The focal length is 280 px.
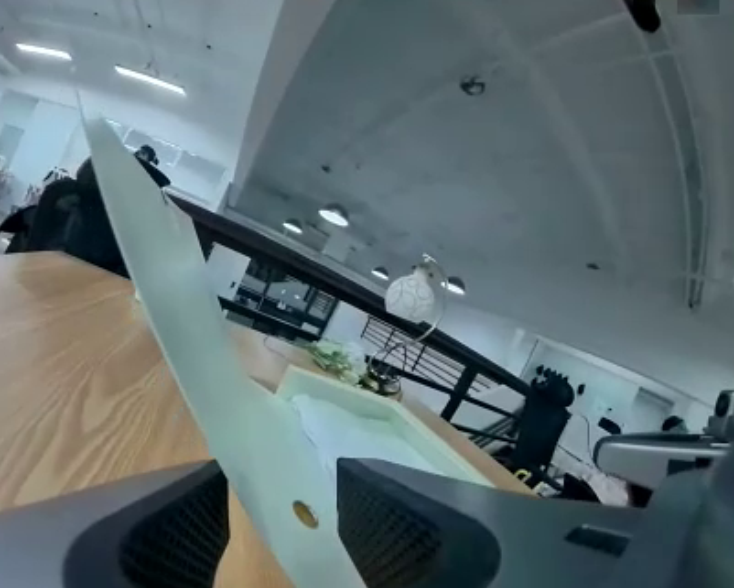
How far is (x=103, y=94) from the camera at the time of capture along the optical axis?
9.040ft

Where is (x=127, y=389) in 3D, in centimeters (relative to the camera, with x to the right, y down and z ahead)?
(-24.1, 9.6, 20.1)

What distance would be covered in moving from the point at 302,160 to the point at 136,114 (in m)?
3.110

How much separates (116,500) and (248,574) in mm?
149

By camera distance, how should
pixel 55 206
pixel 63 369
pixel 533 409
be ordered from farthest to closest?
1. pixel 533 409
2. pixel 55 206
3. pixel 63 369

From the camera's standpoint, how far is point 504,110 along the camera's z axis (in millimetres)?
2649

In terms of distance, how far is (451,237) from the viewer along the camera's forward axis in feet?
18.552

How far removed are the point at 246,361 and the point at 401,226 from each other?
19.285 feet

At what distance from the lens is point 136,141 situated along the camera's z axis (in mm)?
3516

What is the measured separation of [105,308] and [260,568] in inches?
18.17

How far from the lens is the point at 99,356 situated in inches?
8.56

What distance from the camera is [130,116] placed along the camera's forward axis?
3.213 metres

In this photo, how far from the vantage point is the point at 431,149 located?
3663 millimetres

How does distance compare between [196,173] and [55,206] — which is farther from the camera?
[196,173]

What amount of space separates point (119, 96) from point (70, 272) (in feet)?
17.465

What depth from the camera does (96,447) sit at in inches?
4.72

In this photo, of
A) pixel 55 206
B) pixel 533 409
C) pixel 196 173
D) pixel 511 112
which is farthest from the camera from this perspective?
pixel 196 173

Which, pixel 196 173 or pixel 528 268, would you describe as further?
pixel 528 268

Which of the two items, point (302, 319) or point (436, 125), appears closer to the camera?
point (436, 125)

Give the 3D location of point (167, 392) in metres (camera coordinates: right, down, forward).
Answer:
(-0.218, 0.110, 0.241)

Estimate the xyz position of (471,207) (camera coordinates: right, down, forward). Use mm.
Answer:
(1730, -1403, 4550)

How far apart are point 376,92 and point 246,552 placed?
3886 mm

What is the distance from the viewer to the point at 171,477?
5.8cm
